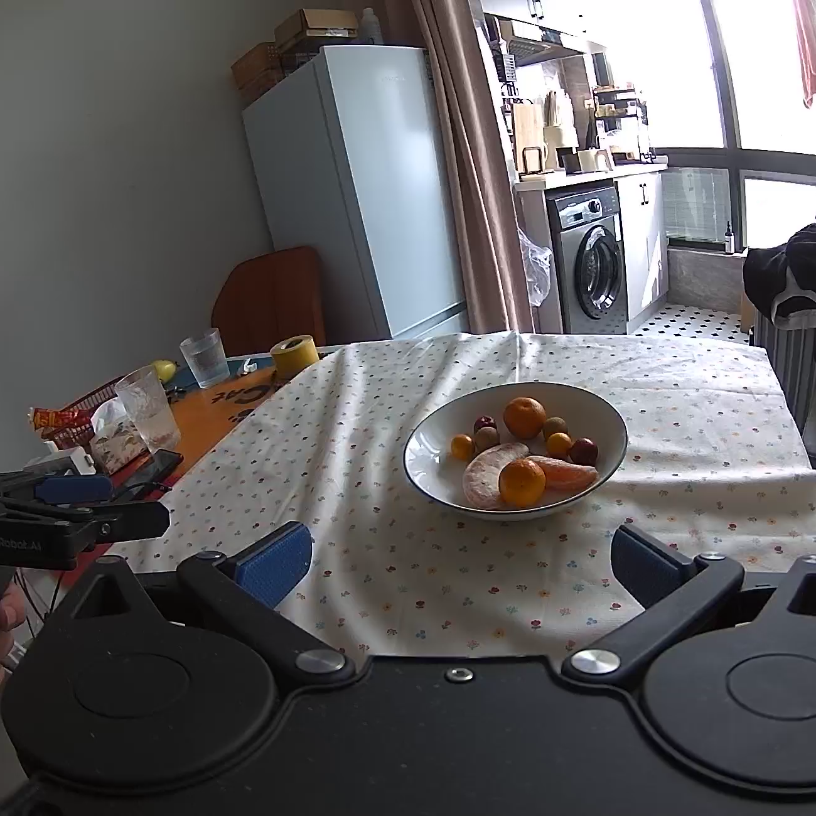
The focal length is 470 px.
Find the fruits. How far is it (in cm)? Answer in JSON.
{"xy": [523, 416], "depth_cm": 46.3}
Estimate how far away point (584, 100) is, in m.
2.419
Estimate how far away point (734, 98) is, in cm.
187.2
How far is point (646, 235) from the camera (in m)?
2.366
